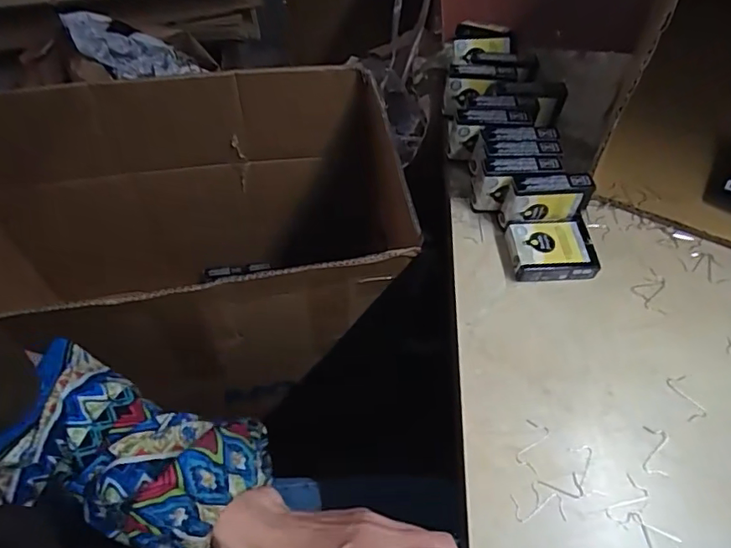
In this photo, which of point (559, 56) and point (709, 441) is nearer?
point (709, 441)

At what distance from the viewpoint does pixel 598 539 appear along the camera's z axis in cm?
35.6

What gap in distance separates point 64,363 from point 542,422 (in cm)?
35.4

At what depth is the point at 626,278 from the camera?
475mm

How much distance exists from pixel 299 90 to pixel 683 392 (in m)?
0.595

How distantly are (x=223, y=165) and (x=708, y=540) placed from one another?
74.5 centimetres

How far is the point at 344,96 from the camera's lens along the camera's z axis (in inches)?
29.77

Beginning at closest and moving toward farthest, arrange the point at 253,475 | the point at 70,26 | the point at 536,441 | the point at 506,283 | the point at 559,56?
the point at 253,475 → the point at 536,441 → the point at 506,283 → the point at 559,56 → the point at 70,26

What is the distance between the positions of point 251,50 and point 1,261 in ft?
2.095

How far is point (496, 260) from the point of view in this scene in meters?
0.481

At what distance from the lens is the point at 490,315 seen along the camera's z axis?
453 mm

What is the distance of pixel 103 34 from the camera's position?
92.3 centimetres

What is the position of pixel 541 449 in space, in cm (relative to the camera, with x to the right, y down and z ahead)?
(12.9, 12.9, 38.8)

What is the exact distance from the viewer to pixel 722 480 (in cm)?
37.9

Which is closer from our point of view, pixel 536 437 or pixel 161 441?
pixel 161 441

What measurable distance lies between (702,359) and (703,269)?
0.095 metres

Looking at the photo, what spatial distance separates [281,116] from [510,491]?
23.92 inches

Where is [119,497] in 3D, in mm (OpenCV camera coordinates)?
(-150, 136, 323)

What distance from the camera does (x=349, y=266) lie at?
539mm

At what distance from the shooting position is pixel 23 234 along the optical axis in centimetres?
86.7

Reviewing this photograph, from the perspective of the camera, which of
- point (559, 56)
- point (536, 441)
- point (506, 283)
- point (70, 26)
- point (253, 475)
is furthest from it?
point (70, 26)

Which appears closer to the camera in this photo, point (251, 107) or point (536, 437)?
point (536, 437)

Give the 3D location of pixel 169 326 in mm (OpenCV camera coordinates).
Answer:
(-206, 55, 556)
